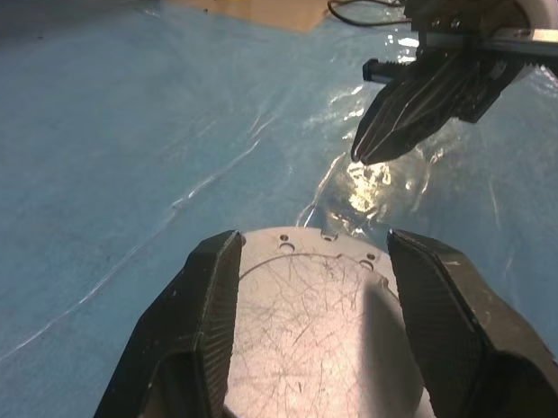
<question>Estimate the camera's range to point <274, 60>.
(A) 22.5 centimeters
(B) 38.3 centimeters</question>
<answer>B</answer>
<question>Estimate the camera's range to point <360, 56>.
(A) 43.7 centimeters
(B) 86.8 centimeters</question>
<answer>A</answer>
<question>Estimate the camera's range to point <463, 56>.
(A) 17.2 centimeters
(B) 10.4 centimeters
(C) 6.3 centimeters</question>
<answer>A</answer>
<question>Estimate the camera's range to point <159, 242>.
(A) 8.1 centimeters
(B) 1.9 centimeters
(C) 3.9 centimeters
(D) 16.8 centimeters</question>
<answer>D</answer>
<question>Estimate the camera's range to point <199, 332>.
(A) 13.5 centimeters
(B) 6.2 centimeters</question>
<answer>B</answer>
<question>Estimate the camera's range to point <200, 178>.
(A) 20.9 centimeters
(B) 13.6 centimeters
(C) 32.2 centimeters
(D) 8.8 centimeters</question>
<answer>A</answer>
